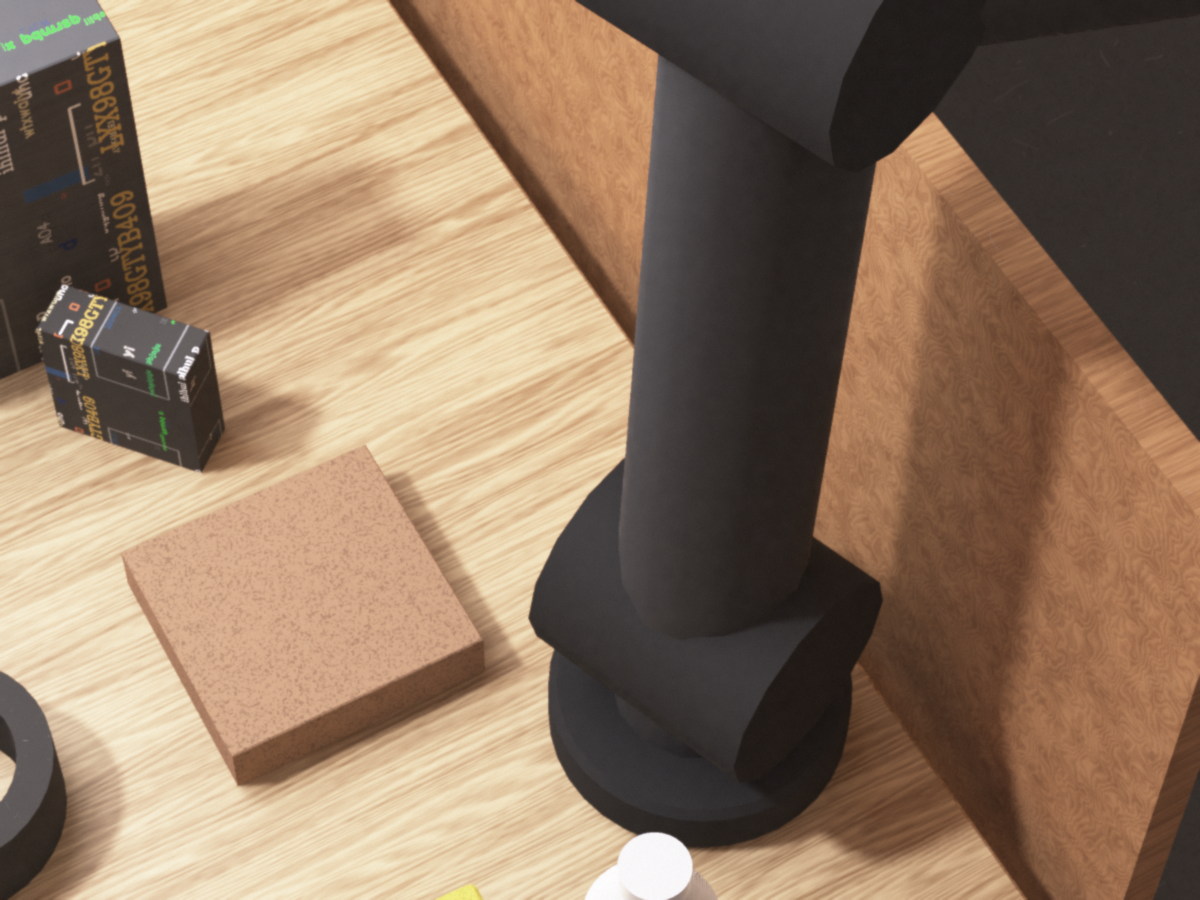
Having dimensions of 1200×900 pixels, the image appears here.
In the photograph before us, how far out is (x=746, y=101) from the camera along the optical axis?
110.3 cm

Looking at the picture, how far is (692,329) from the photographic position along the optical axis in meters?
1.237

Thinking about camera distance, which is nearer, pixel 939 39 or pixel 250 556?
pixel 939 39

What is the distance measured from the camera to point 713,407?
126.8cm

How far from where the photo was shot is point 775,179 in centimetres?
115.3

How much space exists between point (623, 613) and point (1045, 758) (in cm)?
20.8

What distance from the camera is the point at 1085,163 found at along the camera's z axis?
267.8cm

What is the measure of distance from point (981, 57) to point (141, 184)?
1.292m

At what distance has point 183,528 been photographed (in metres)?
1.563

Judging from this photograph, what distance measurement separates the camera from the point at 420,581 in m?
1.548

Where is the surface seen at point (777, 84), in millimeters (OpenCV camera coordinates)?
(59, -121, 1078)

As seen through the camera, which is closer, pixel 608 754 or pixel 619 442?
pixel 608 754

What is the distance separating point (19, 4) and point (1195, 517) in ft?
1.991

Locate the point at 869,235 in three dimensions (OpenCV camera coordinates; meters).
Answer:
(0.115, -0.091, 1.392)

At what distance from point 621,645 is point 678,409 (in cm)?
17.7

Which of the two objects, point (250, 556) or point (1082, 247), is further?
point (1082, 247)

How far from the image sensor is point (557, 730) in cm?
150.5
